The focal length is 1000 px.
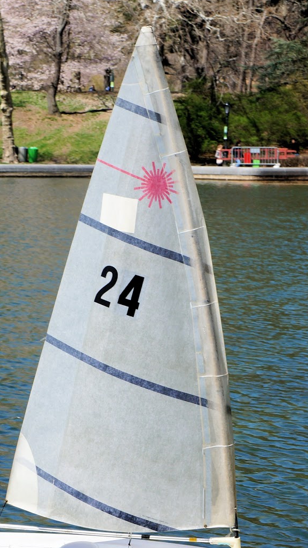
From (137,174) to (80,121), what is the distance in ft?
181

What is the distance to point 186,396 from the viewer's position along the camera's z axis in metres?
6.74

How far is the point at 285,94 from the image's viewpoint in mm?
58605

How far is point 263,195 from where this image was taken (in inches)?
1618

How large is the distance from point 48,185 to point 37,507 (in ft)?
125

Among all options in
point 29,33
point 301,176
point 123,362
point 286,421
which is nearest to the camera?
point 123,362

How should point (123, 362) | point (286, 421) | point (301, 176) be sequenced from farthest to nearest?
point (301, 176)
point (286, 421)
point (123, 362)

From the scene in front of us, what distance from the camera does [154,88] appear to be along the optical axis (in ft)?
21.0

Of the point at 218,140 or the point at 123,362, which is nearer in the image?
the point at 123,362

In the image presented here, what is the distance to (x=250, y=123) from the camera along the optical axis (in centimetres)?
5803

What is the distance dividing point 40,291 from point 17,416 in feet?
24.7

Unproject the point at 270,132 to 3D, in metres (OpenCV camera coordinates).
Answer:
(6.69, -8.11, 57.67)

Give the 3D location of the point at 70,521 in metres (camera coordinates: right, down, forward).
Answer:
(-0.59, 1.75, 7.03)

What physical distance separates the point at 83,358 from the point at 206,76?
54.7m

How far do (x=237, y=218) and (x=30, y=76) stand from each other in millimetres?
37799

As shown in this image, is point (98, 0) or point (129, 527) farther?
point (98, 0)

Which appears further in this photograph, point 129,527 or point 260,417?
point 260,417

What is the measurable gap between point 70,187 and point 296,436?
32.8 metres

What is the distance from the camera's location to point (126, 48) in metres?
62.4

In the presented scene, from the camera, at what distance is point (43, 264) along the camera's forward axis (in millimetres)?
22650

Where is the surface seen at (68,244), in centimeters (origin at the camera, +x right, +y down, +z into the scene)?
(-222, -76, 2582)

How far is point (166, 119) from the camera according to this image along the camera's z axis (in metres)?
6.45

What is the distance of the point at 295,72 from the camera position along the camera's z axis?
58387 millimetres
